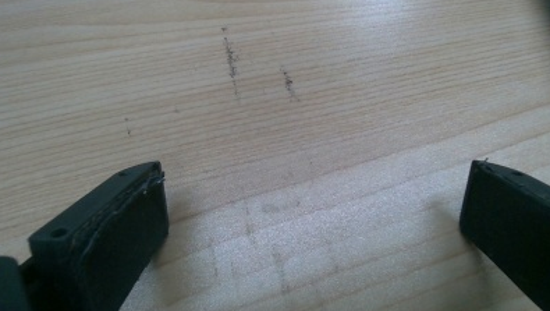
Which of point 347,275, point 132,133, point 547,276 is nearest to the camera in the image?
point 547,276

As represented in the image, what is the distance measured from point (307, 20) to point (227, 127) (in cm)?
6.5

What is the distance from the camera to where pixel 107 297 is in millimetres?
62

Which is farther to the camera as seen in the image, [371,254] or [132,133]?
[132,133]

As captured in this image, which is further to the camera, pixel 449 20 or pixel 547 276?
pixel 449 20

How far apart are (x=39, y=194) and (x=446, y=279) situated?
13.5 centimetres

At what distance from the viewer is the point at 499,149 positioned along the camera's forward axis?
0.11 meters

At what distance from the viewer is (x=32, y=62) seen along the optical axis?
0.431 feet

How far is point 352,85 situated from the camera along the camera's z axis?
0.396 ft

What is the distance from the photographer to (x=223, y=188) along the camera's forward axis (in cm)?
10.3

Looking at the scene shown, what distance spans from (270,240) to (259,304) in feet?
0.06

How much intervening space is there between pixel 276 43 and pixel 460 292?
0.11 metres

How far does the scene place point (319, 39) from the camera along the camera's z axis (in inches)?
5.20

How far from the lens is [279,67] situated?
0.13 metres

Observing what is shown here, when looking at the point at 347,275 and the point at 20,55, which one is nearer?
the point at 347,275

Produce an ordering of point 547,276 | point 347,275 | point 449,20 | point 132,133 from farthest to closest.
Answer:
point 449,20, point 132,133, point 347,275, point 547,276

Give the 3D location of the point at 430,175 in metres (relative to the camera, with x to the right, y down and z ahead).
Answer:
(0.054, 0.007, 0.103)

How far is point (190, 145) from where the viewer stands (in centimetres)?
11.1

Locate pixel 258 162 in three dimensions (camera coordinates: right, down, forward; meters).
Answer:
(-0.006, 0.002, 0.107)

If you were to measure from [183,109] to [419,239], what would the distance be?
0.10m

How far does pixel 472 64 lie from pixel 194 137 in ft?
0.39

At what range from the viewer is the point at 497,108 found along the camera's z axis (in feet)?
0.37

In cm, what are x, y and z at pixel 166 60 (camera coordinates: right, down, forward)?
(-4.6, -4.0, 12.9)
